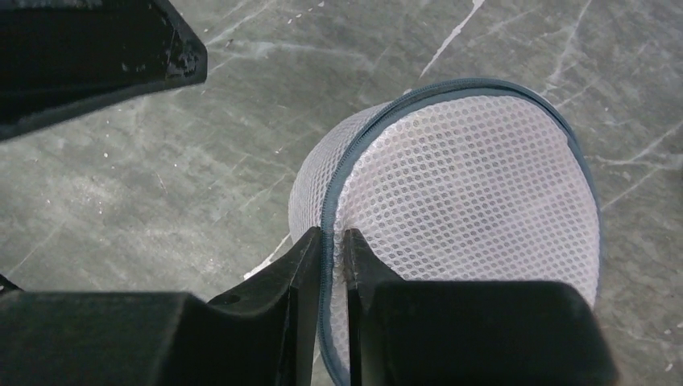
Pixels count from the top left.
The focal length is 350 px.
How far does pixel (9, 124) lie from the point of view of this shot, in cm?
around 6.8 cm

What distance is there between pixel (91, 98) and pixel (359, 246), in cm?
around 8.5 cm

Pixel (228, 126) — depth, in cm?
around 27.8 cm

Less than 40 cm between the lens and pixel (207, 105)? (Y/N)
Y

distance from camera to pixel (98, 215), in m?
around 0.268 m

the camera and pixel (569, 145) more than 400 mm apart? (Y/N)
N

